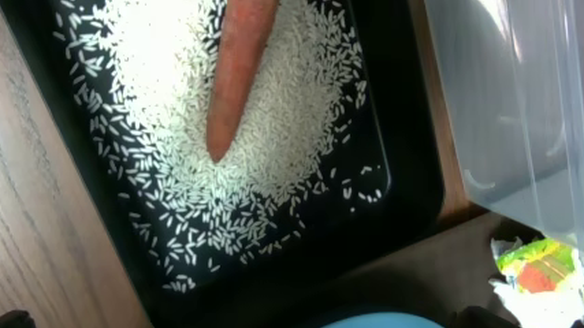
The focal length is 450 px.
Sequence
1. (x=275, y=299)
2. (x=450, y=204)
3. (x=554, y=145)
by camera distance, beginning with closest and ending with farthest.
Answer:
(x=554, y=145) < (x=275, y=299) < (x=450, y=204)

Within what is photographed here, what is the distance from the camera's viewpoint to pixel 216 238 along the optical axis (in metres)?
0.27

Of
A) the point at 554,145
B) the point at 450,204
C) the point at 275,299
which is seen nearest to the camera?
the point at 554,145

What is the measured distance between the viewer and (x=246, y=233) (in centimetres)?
27.4

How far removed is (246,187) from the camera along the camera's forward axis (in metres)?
0.27

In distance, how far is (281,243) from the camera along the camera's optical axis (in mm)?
286

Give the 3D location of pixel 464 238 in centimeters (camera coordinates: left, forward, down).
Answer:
(-12.9, 35.1, 5.7)

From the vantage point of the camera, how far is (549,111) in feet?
0.79

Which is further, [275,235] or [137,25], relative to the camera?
[275,235]

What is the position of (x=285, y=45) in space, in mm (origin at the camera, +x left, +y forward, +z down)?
(5, 258, -68)

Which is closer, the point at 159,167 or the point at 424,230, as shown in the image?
the point at 159,167

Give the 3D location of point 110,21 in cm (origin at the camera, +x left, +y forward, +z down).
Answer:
(9.2, 21.7, -7.2)

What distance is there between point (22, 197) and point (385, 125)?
0.716ft

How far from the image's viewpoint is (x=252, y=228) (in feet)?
0.90

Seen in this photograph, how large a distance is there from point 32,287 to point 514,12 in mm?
294

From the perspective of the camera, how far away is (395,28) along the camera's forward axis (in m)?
0.26

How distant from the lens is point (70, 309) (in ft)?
0.80

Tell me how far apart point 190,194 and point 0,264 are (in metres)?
0.11

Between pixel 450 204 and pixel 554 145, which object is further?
pixel 450 204

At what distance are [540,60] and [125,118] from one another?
0.21 metres

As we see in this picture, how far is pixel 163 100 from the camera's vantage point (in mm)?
237

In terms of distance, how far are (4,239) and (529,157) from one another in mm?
295

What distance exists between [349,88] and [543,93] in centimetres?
10.1
